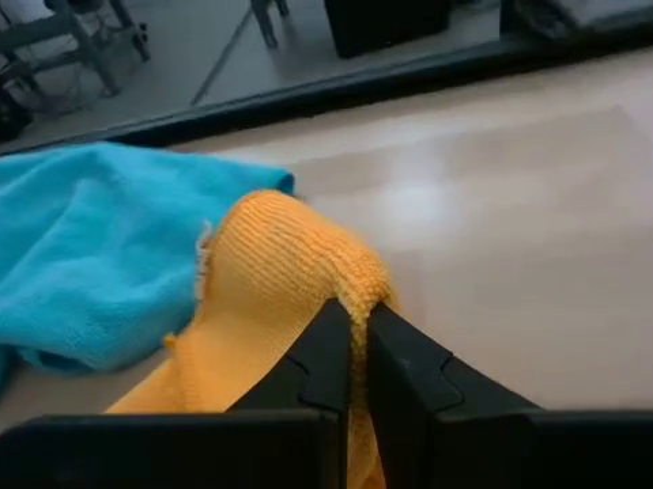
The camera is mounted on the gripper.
> Is pixel (562, 385) located more distant from the camera compared to pixel (372, 344)?
1: Yes
2: No
1: Yes
> is pixel (389, 391) closer than 15 centimeters to the camera
1: Yes
2: No
1: Yes
> Tell which is farther away: the orange towel at (297, 251) or pixel (117, 87).
1: pixel (117, 87)
2: the orange towel at (297, 251)
1: pixel (117, 87)
> Where along the depth axis is pixel (182, 41), counting from the camera?
1: 225.8 centimeters
2: 144.9 centimeters
3: 352.1 centimeters
3: 352.1 centimeters
> farther from camera: pixel (637, 387) or pixel (124, 74)?
1: pixel (637, 387)
2: pixel (124, 74)
2: pixel (124, 74)
> What is the direct line distance between pixel (389, 391) and the orange towel at (297, 251)?
1: 21.6 centimeters
2: 41.2 centimeters
3: 6.0 centimeters
4: 11.3 centimeters
3: 6.0 centimeters
